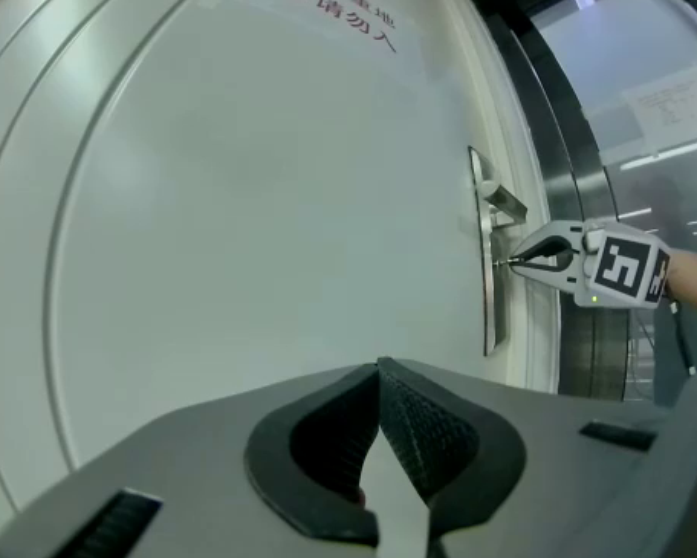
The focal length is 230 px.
The range offset of the spot at pixel (356, 257) beyond the spot at pixel (440, 430) is 0.124 m.
The distance between the camera and the spot at pixel (466, 254) comes out to 0.281 m.
In camera coordinates, the plate at pixel (489, 304) has a depth of 0.299 m.
The distance between the lens and the spot at pixel (167, 330) is 0.123 m.
Of the spot at pixel (434, 402) and the spot at pixel (439, 113), the lower depth value goes to the spot at pixel (434, 402).
In camera coordinates, the spot at pixel (465, 121) has a depth of 0.323 m.
The Euclidean distance from the plate at pixel (489, 304) to the spot at pixel (465, 121) measures 0.325 m.
